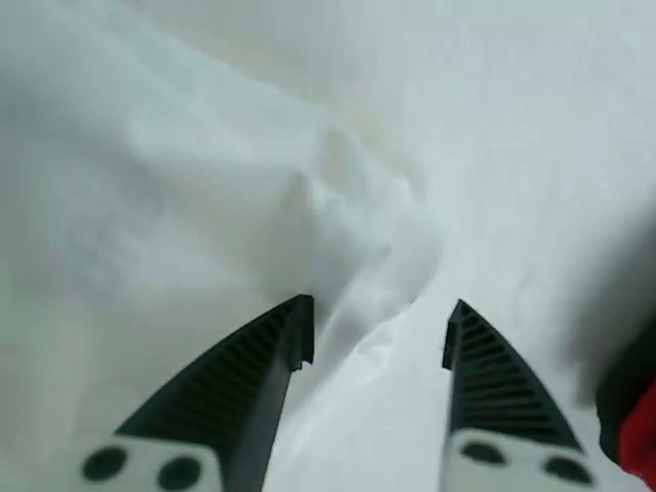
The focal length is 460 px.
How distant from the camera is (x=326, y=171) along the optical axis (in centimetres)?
14.4

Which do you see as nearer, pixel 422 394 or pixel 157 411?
pixel 157 411

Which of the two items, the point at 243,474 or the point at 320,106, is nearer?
the point at 243,474

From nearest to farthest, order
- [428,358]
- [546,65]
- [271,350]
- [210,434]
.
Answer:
[210,434] < [271,350] < [546,65] < [428,358]

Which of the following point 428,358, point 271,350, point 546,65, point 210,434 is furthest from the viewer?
point 428,358

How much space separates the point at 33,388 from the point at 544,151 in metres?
0.195

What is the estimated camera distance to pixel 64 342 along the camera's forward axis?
0.540 feet

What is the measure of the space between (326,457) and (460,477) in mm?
118

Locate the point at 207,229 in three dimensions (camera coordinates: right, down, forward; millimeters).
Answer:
(-43, -6, 152)

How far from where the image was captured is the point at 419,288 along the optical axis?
0.515 feet

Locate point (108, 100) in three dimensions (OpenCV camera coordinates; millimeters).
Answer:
(-69, -44, 139)

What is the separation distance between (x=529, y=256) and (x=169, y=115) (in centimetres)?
12.3

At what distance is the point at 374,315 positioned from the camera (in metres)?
0.157

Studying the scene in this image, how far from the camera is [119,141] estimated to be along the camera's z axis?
0.142 metres

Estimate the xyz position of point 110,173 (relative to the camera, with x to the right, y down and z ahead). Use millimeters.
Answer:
(-72, -23, 147)

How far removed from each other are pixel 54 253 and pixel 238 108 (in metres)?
0.079

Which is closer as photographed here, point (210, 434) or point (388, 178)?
point (210, 434)

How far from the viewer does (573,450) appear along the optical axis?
77mm

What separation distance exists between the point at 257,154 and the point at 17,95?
7.4 cm

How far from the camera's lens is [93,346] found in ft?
0.543

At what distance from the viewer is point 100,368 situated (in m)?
0.168

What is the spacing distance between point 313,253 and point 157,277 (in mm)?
55

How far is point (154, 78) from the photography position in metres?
0.139
